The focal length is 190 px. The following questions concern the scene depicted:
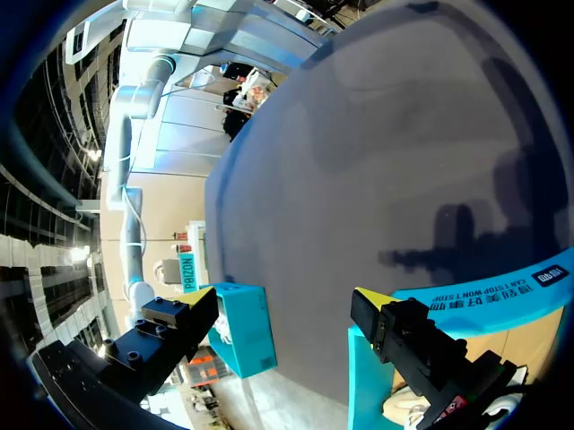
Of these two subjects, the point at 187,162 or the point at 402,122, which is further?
the point at 187,162

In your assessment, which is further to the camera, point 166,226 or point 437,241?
point 166,226

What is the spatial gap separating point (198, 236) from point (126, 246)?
136.8 cm

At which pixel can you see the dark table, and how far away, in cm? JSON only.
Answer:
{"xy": [385, 151], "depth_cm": 27.8}

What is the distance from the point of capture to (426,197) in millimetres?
226

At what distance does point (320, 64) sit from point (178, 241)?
2.229 meters

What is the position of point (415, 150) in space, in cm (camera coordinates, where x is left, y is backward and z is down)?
(-20.6, -23.3, -11.0)

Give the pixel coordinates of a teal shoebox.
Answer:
(484, 291)

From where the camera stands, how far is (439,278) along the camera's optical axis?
202 mm

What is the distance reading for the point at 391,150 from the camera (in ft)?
0.881

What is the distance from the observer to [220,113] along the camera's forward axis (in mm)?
2575

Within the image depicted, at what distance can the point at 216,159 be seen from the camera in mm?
2428

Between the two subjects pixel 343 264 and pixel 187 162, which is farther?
pixel 187 162

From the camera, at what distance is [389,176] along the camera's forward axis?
0.275 m

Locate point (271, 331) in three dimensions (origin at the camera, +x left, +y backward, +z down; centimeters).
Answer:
(4.6, -54.1, 36.7)

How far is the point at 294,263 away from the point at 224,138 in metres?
2.695

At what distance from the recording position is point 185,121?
7.206ft

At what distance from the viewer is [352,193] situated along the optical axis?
0.337 metres

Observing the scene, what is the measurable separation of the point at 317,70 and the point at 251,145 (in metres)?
0.369
